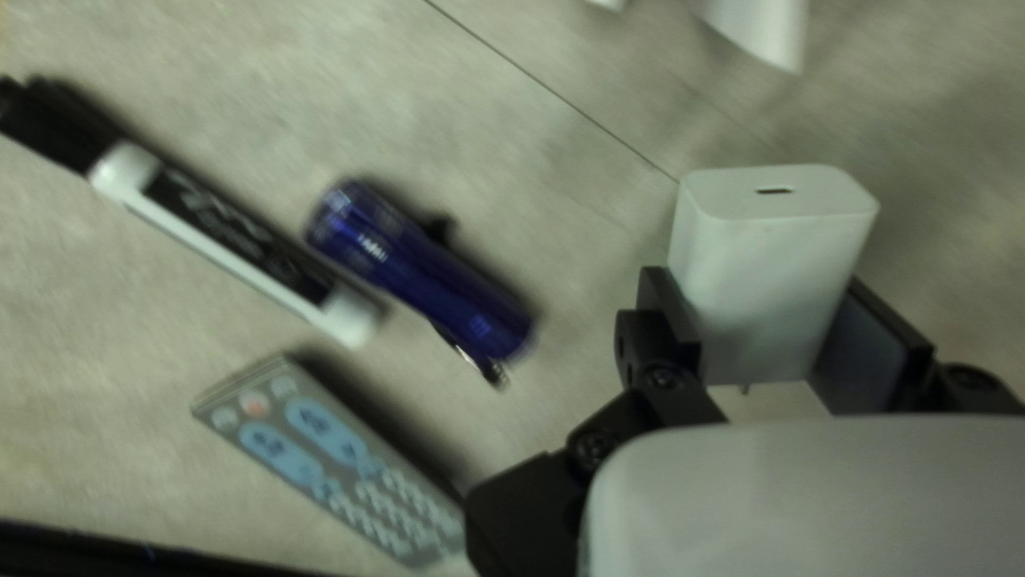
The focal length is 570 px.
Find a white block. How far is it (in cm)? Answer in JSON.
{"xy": [774, 221], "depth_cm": 12.7}
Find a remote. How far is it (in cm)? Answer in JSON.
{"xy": [272, 409], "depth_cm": 21.7}
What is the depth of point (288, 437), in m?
0.226
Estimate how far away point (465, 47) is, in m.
0.159
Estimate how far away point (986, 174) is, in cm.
21.0
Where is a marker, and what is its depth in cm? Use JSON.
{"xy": [48, 121], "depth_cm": 14.4}
